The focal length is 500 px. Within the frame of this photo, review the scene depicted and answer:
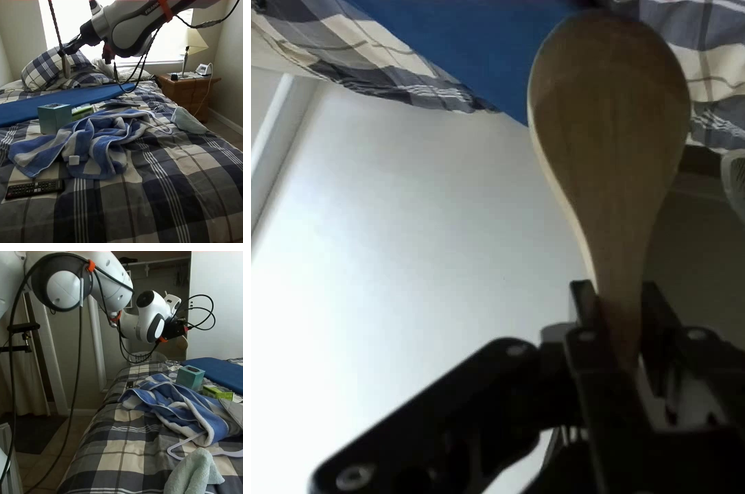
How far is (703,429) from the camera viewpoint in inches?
3.71

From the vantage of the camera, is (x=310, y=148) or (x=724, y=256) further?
(x=724, y=256)

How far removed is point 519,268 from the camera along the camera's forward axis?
1129mm

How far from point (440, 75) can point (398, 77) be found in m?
0.141

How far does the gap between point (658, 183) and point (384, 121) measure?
1.214 meters

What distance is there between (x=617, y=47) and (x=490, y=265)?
99.6 centimetres

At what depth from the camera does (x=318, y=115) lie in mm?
1342

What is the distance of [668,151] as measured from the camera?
0.507 ft

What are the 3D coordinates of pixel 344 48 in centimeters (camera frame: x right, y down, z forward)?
(-29.2, -38.0, 98.2)

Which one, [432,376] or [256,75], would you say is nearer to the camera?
[432,376]

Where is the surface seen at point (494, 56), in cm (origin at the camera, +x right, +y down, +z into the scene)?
(-0.5, -29.5, 77.9)

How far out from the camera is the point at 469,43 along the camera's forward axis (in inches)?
30.21

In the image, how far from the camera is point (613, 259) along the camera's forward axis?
152 mm

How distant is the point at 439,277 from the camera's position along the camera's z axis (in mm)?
1173

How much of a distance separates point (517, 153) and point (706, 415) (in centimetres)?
110.1

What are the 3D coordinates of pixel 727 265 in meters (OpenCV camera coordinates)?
(0.820, 0.067, 1.758)

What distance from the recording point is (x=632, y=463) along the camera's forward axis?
2.96 inches

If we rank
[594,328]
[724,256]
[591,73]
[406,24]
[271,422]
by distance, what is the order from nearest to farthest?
[594,328] < [591,73] < [406,24] < [271,422] < [724,256]

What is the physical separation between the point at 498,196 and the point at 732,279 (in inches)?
40.70

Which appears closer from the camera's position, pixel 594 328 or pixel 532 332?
pixel 594 328

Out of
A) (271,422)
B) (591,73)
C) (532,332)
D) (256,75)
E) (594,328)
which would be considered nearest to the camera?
(594,328)

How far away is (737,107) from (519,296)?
0.614m

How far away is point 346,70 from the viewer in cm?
108.2
